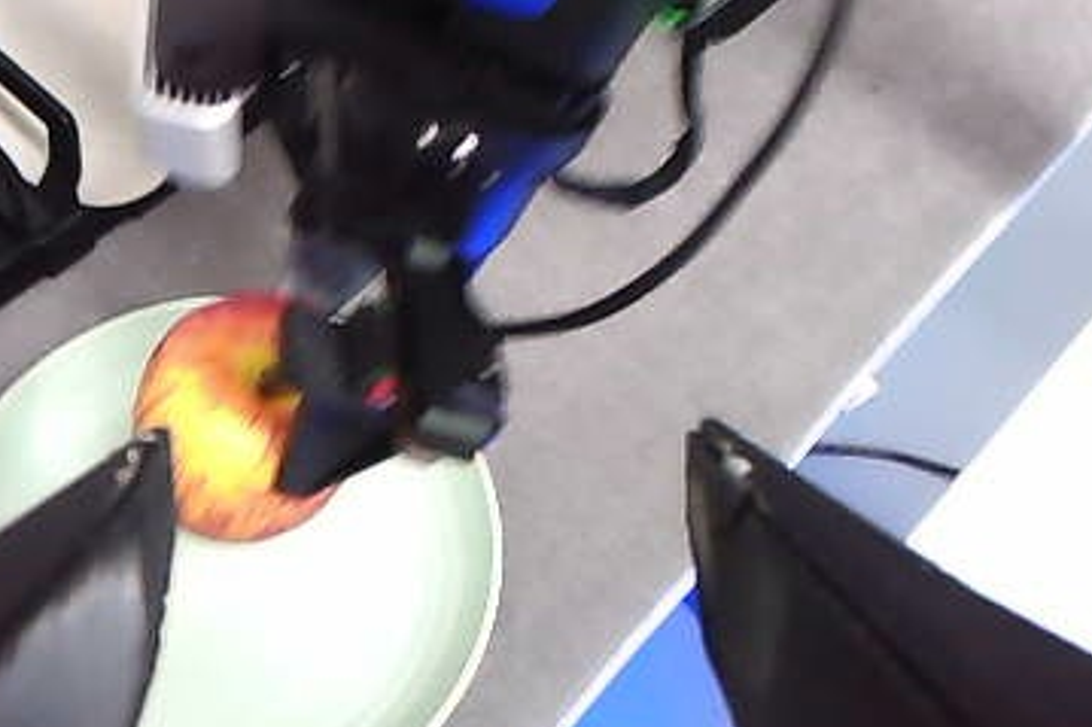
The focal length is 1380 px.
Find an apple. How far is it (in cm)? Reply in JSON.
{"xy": [211, 390], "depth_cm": 47.8}
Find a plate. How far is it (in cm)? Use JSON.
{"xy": [320, 646], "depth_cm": 49.5}
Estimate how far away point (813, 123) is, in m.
0.672
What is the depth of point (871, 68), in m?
0.698
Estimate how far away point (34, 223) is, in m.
0.566
